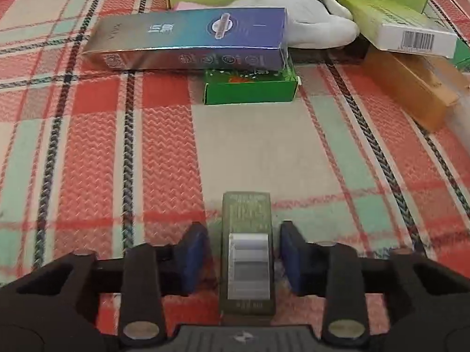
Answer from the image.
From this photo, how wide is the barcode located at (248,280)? About 1.6 centimetres across.
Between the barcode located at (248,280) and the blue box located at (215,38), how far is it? Somewhere around 14.5 centimetres.
